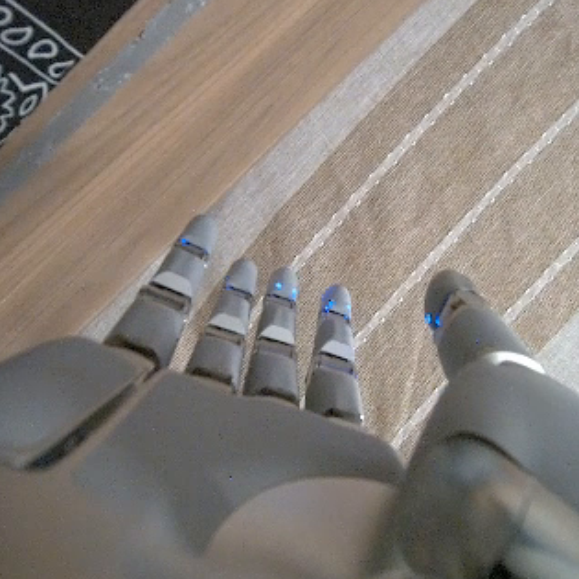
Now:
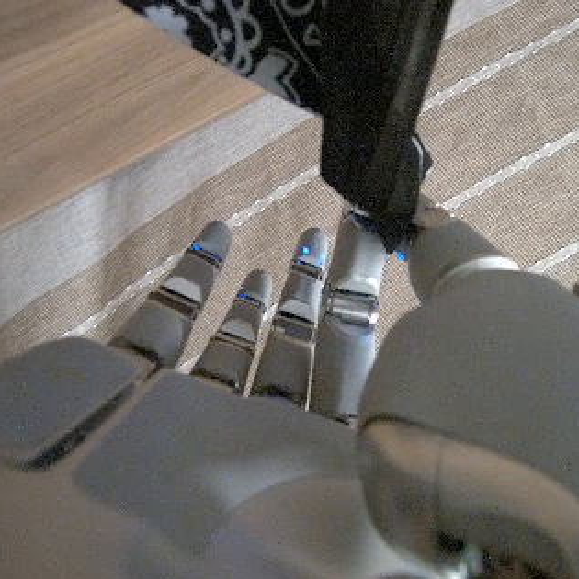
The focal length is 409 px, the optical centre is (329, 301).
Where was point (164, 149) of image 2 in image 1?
[228, 191]
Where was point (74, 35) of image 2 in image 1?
[183, 104]
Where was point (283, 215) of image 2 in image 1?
[363, 222]
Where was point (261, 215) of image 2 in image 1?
[341, 228]
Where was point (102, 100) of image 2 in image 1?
[191, 161]
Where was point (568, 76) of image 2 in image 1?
out of view
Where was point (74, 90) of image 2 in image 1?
[172, 160]
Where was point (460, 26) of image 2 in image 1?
out of view
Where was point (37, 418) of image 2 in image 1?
on the gripper
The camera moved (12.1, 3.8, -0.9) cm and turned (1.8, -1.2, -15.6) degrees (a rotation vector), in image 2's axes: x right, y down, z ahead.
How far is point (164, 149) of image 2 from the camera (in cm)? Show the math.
In image 1: (228, 191)
Lens distortion: small, but non-square pixels can throw off triangulation
Depth ≈ 48.2 cm
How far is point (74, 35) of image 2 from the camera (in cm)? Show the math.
In image 1: (183, 104)
Lens distortion: small, but non-square pixels can throw off triangulation
Depth ≈ 28.5 cm
